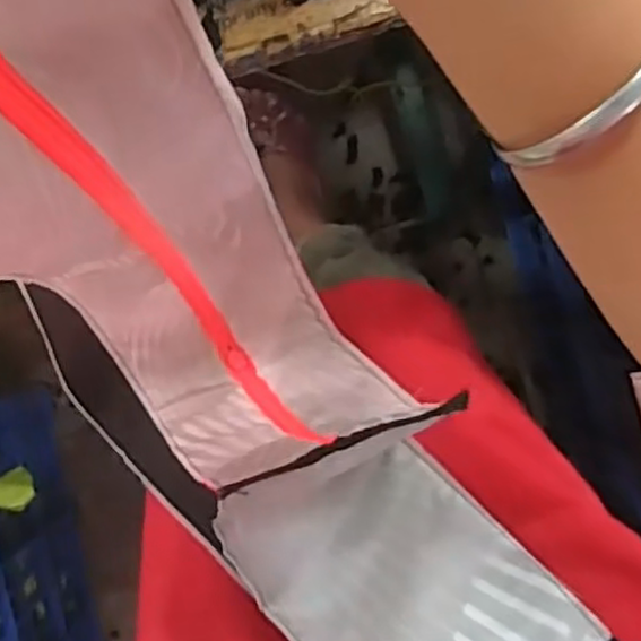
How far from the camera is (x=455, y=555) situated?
50.5 cm

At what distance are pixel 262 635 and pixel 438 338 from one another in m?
0.216

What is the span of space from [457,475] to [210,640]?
0.600 feet

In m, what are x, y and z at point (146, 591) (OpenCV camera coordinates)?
(-0.118, 0.179, 0.547)

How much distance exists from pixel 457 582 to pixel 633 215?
0.311 m

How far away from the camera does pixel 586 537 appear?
1.633 ft

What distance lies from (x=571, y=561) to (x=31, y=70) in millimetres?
397

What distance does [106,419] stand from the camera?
527 mm

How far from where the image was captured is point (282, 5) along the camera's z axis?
0.321 meters

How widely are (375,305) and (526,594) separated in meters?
0.190

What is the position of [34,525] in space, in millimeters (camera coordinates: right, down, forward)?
(-310, 220, 862)

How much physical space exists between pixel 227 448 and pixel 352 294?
14.8 cm

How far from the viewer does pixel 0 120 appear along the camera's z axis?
0.840 feet

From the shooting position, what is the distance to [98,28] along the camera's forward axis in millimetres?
246

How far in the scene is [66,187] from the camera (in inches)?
11.87

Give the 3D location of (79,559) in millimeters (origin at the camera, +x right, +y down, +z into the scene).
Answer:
(-293, 286, 973)

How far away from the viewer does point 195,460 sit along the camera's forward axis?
46.7cm

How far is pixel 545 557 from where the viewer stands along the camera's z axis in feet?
1.639
